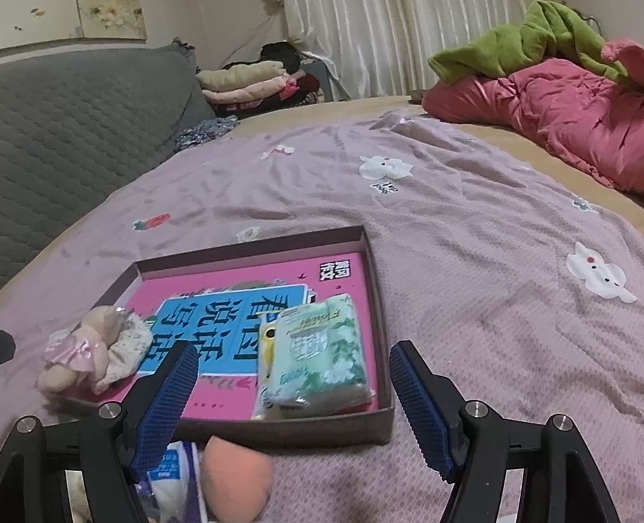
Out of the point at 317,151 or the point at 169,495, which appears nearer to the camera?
the point at 169,495

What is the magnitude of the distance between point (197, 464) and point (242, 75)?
190.7 centimetres

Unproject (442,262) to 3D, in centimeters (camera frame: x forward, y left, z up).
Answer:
(30.0, -11.9, -0.1)

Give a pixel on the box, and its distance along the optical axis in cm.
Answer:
[250, 431], 16.0 cm

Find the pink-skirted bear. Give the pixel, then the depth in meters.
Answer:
(79, 355), 0.192 meters

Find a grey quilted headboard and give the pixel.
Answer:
[17, 139]

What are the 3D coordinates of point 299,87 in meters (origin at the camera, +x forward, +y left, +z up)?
(1.759, 0.122, 1.076)

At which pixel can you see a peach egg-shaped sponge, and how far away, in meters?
[234,480], 0.124 meters

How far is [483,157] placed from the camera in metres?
0.490

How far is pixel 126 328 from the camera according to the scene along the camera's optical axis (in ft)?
0.837

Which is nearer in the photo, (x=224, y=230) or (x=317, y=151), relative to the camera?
(x=224, y=230)

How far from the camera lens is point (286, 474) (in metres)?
0.153

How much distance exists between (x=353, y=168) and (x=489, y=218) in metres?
0.269

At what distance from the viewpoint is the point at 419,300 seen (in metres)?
0.264

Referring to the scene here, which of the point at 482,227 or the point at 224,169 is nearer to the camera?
the point at 482,227

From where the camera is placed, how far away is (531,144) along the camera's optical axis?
24.32 inches

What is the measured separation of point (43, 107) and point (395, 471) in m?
1.077

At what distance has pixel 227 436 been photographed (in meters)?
0.166

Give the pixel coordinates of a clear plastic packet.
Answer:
(178, 490)

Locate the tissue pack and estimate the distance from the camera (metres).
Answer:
(320, 351), 0.175 metres

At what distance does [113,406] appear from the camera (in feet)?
0.221

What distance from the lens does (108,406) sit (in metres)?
0.067

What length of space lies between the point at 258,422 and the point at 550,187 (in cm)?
50.6
